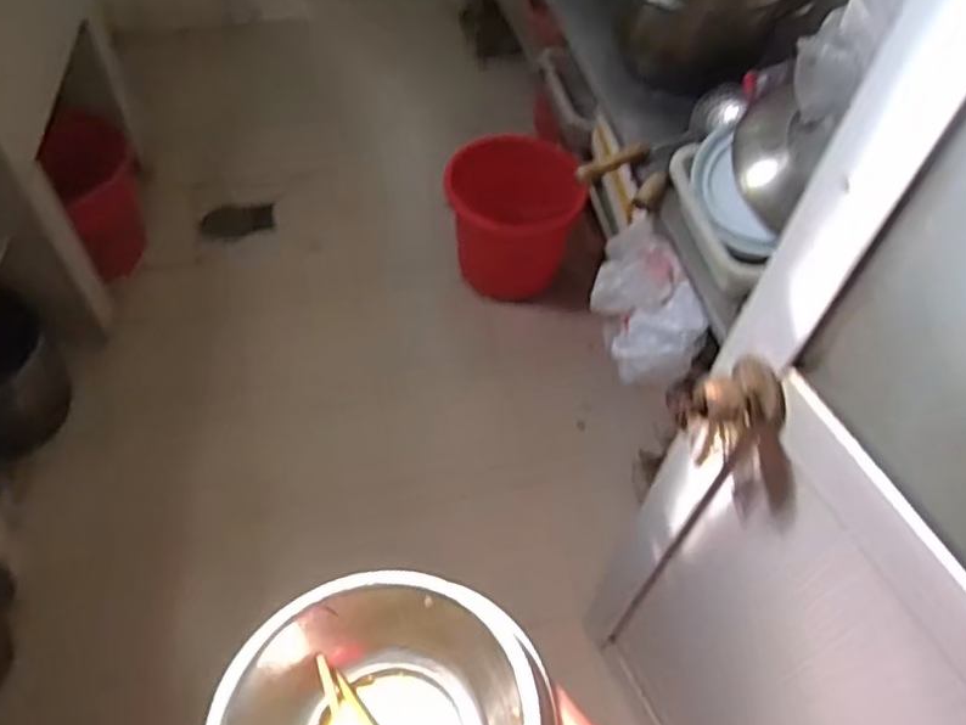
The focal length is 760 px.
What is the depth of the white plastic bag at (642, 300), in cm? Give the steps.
Endpoints: (617, 234), (679, 380)
True size ≈ 27.3 cm
Apparent size = sqrt((679 - 617)^2 + (380 - 234)^2) = 159 px
Depth = focal length * true size / apparent size = 760 * 27.3 / 159 = 130.5 cm
